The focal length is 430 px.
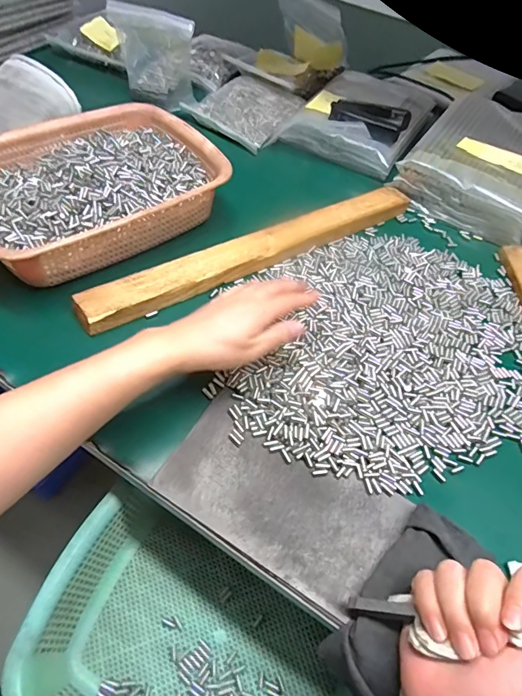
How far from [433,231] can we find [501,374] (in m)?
0.223

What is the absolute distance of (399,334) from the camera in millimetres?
449

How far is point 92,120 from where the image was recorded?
1.785ft

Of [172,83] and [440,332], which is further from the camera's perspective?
[172,83]

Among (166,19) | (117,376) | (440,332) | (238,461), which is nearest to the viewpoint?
(117,376)

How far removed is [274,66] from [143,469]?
697mm

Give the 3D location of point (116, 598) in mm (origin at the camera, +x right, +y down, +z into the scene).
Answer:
(-140, 243, 413)

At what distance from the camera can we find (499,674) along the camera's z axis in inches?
9.17

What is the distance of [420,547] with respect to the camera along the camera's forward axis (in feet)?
1.030

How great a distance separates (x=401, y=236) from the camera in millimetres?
550

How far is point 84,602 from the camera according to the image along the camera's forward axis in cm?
39.7

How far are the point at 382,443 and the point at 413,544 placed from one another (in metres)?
0.087

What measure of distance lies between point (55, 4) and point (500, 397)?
37.32 inches

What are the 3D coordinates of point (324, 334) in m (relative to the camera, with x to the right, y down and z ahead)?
(0.066, -0.014, 0.440)

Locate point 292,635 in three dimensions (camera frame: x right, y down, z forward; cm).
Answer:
(3.0, 27.5, 40.8)

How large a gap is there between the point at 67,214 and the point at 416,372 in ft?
1.297

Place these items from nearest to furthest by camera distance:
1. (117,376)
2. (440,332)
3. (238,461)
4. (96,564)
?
(117,376) → (238,461) → (96,564) → (440,332)

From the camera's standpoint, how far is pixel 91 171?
1.542ft

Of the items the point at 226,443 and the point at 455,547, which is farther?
the point at 226,443

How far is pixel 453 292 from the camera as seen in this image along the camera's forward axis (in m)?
0.495

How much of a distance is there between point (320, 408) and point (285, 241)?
0.727 ft

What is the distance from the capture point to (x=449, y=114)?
2.021 ft
